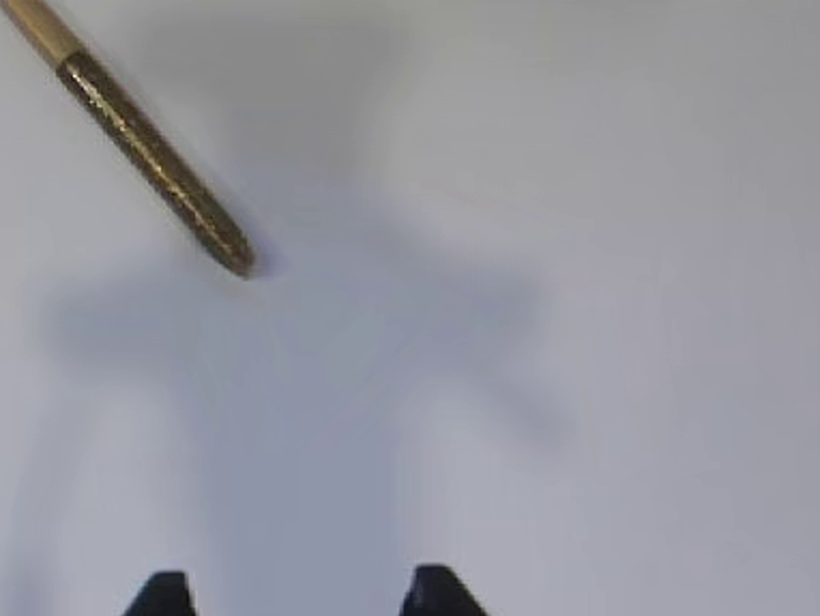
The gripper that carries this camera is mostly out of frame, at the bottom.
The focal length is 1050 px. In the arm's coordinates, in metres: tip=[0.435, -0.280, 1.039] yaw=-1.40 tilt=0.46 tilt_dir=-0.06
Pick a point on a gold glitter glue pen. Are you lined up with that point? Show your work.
Gold glitter glue pen: at (54, 41)
Going straight down, the gripper lands at: (200, 467)
Gap right in the image ≈ -0.049 m
Gap up in the image ≈ 0.150 m
Image right, in the arm's axes = (cos(yaw), sin(yaw)) = (cos(-1.40), sin(-1.40)) = (0.170, -0.985)
Image up, in the arm's axes = (-sin(yaw), cos(yaw)) = (0.985, 0.170)
Move = gap right × image right + gap up × image up = -0.049 × (0.170, -0.985) + 0.150 × (0.985, 0.170) = (0.139, 0.074) m
New position = tip + move = (0.435, -0.280) + (0.139, 0.074) = (0.574, -0.206) m
Distance to move = √(0.139² + 0.074²) = 0.157 m
Lined up (within 0.02 m)? 0.157 ≥ 0.02, so no
